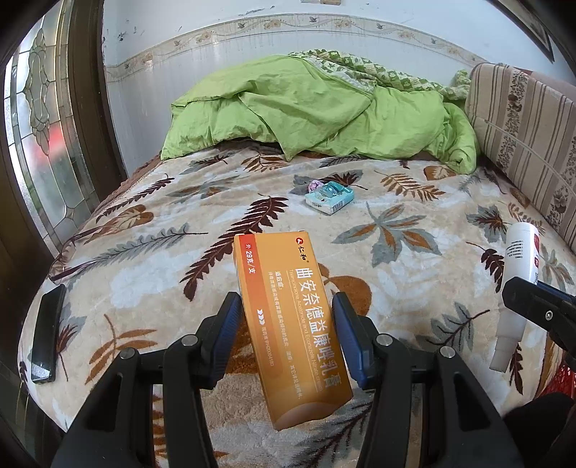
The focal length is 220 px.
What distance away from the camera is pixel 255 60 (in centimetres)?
58.0

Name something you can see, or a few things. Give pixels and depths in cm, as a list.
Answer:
- small teal packet (329, 197): 34.7 cm
- long orange carton (292, 324): 10.1 cm

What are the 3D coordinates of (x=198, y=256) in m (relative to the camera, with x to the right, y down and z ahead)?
(-0.114, 0.021, 0.267)

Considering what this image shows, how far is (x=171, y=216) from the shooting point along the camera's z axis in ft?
1.17

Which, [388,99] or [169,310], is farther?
[388,99]

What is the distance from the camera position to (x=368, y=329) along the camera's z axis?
0.08 metres

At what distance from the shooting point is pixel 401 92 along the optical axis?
1.885 feet

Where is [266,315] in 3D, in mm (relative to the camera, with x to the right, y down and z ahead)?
(-10, 36, 100)

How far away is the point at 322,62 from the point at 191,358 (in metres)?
0.82

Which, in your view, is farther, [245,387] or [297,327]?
[245,387]

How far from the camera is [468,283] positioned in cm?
20.1

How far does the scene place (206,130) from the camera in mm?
567

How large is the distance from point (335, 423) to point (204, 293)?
17.6 centimetres

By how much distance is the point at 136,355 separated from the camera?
6.2cm

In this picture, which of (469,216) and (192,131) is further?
(192,131)

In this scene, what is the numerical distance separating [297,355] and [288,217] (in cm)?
26.0

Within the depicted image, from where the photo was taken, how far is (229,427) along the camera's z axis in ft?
0.38

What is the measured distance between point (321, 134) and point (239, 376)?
57.1cm
